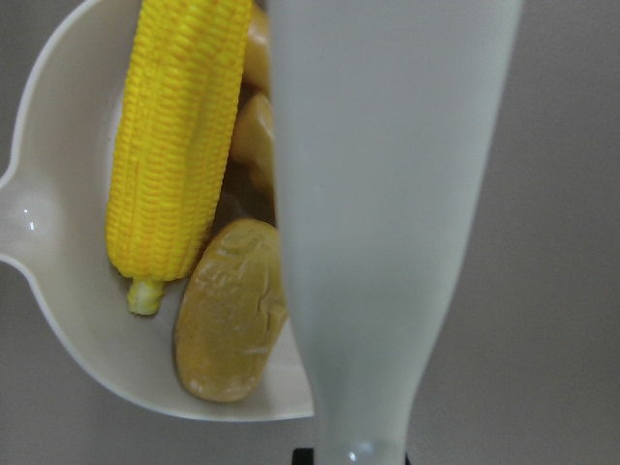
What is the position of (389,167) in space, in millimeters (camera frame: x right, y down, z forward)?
(34, -27, 191)

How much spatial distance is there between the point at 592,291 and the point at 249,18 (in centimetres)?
27.3

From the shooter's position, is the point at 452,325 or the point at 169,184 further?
the point at 452,325

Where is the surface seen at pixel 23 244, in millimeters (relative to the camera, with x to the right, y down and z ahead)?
(-140, 7, 217)

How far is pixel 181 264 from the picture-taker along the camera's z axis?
0.818ft

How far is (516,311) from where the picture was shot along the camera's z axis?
1.002ft

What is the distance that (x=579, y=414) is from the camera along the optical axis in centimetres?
31.8

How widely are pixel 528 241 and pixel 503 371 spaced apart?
9.5 centimetres

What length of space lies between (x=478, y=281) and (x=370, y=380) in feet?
0.642

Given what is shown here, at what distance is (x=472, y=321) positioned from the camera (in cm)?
30.9

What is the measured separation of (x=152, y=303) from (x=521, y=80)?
0.259 metres

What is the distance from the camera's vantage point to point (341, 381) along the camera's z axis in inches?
5.28

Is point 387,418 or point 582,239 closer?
point 387,418

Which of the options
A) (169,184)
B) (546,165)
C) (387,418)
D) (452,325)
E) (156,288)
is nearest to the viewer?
(387,418)

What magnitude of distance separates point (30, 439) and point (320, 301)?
1.126 feet

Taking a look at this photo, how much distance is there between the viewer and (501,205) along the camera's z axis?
11.46 inches

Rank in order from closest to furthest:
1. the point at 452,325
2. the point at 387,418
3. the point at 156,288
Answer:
the point at 387,418 < the point at 156,288 < the point at 452,325

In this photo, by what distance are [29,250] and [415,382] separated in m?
0.191

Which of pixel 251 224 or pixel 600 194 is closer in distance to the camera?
pixel 251 224

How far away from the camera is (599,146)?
0.279m

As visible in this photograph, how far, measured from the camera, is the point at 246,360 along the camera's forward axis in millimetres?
244

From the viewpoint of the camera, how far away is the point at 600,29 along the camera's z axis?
0.866 ft

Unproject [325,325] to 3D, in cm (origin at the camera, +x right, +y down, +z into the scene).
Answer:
(0.5, 3.1, 14.6)
